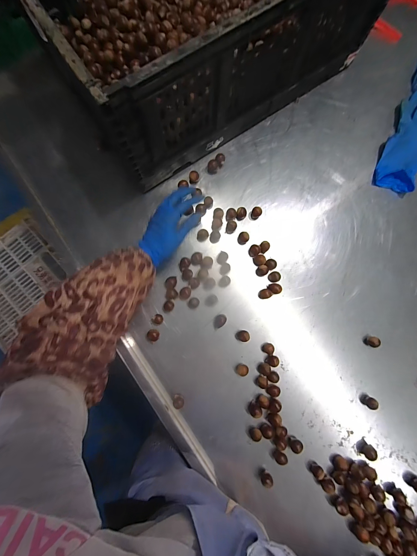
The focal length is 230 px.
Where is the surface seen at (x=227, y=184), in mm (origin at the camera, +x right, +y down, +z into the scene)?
(43, -208, 515)

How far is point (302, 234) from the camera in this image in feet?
1.659

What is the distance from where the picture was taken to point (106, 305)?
31.6 centimetres

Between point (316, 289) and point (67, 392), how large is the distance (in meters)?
0.453

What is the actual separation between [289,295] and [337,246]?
0.157 m

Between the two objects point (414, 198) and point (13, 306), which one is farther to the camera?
point (13, 306)

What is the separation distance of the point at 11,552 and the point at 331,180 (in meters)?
0.663

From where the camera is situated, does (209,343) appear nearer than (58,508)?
No

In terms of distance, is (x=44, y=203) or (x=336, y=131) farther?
(x=336, y=131)

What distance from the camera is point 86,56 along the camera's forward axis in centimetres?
45.0

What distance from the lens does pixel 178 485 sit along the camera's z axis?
361mm

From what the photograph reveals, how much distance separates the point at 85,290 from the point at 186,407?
0.291 meters

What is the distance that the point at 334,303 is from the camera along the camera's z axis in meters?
0.481

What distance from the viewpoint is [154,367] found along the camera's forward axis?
452 millimetres

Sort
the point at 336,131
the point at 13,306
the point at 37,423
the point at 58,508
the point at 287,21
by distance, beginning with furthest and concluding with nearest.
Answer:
1. the point at 13,306
2. the point at 336,131
3. the point at 287,21
4. the point at 37,423
5. the point at 58,508

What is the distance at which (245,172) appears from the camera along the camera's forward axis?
51.4cm

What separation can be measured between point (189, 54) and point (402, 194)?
0.509 metres

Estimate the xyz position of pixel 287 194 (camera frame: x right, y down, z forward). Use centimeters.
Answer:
(17.5, -18.5, 51.3)

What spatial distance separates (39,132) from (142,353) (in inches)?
20.61

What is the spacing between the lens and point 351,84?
55.7 cm

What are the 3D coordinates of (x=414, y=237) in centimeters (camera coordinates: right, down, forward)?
(44.7, -8.8, 50.4)

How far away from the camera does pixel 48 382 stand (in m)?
0.255

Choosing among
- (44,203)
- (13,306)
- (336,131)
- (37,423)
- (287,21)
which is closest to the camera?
(37,423)
